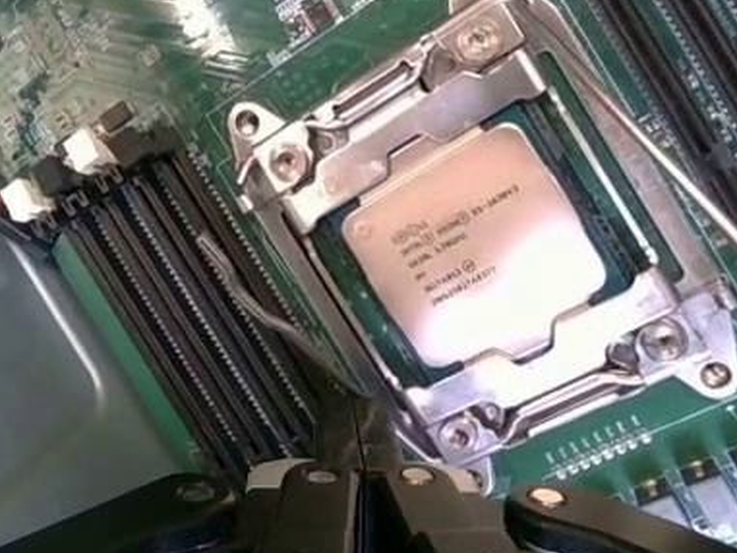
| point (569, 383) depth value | 162 mm |
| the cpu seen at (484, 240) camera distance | 156 mm |
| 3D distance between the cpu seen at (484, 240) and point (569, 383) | 35 mm |
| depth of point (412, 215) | 157 mm |
